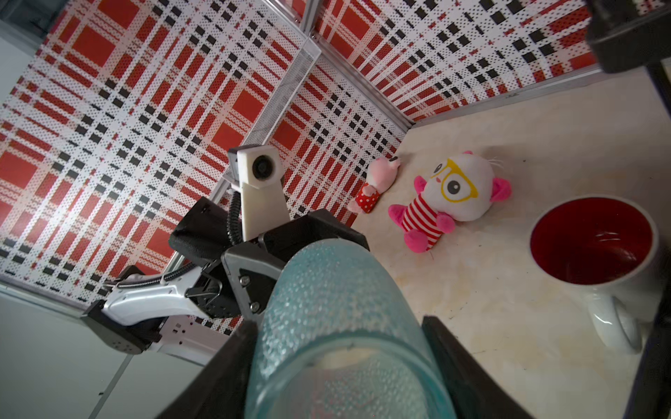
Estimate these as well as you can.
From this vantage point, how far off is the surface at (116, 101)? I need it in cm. 63.7 centimeters.
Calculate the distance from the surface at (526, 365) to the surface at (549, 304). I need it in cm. 6.9 centimeters.
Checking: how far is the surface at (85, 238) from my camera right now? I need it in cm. 66.0 centimeters.
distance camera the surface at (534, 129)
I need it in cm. 40.4 centimeters.
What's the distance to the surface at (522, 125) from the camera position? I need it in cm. 42.8 centimeters.
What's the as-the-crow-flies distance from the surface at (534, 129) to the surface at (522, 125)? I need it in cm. 2.8 centimeters.
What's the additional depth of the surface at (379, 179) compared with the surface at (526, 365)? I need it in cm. 43.8 centimeters.
